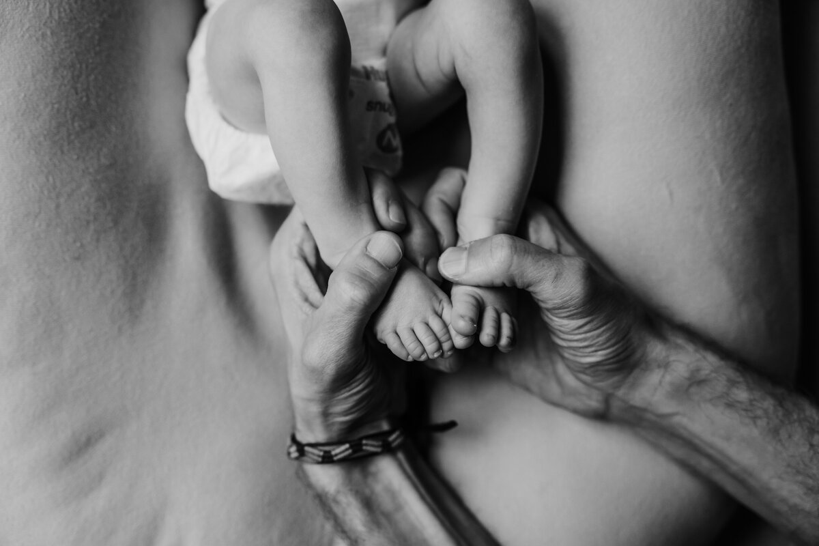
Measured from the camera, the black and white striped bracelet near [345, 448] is 422 millimetres away.
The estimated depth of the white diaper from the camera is 428 millimetres.
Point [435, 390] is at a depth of 471 millimetres.
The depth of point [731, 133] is 432 millimetres.
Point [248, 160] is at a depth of 428 millimetres.
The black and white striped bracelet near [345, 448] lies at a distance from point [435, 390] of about 73 millimetres.
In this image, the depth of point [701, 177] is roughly 432 millimetres.
